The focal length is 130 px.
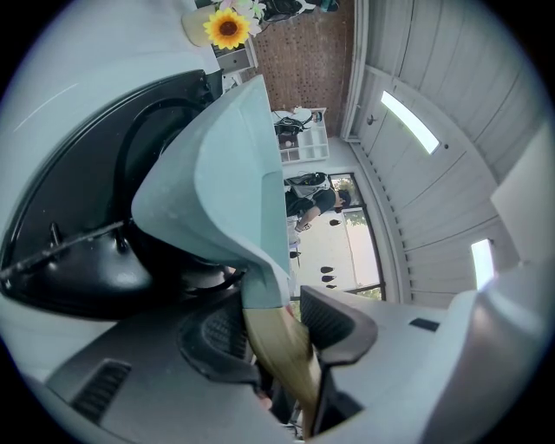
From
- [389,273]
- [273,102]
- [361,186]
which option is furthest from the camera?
[361,186]

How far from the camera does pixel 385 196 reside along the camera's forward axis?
7.356 feet

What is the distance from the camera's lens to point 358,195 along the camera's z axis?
276.2 centimetres

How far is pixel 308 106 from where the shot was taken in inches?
93.05

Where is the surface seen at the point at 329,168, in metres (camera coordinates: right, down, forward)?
(1.238, -1.259, 2.823)

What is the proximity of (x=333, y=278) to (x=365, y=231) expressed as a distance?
1.218 m

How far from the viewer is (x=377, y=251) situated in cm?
227.0

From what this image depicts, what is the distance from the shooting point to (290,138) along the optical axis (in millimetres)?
2650

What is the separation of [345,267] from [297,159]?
8.157ft

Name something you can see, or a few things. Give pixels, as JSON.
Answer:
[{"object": "black burner", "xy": [78, 259]}, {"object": "pan", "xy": [225, 173]}, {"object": "handle", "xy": [277, 348]}]

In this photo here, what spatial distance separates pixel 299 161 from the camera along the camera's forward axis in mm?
2807

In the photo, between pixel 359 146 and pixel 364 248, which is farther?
pixel 359 146

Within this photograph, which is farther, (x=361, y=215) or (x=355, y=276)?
(x=361, y=215)

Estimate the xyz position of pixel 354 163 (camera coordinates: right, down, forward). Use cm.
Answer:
(192.3, -145.4, 279.8)

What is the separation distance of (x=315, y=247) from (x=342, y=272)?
73.7 cm

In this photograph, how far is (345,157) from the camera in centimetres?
288.1

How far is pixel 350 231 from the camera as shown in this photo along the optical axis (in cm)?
254.7

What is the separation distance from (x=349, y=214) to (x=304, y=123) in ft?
6.702
